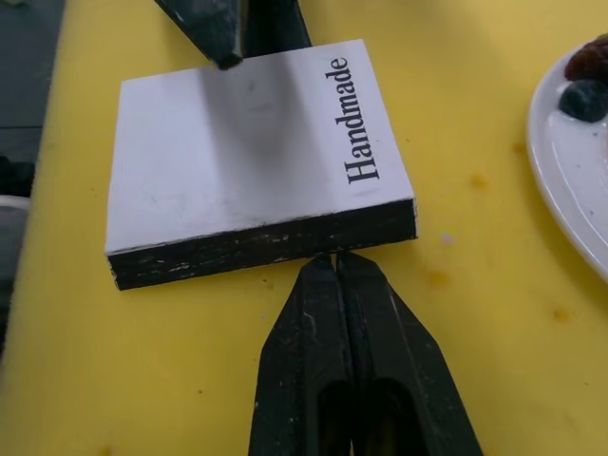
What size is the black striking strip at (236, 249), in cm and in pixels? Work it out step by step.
Physical span: about 8.3 cm
Edge pixels: (112, 272), (414, 218)
Span in pixels = sqrt((414 - 112)^2 + (272 - 218)^2) = 307 px
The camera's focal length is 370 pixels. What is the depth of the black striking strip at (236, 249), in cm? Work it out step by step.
Distance from the camera = focal length * physical span / span in pixels = 370 * 8.3 / 307 = 10.0 cm
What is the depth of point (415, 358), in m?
0.065
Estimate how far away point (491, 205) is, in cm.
11.6
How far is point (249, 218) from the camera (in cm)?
9.8
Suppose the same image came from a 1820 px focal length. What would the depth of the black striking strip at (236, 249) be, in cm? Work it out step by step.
Distance from the camera = focal length * physical span / span in pixels = 1820 * 8.3 / 307 = 49.2 cm
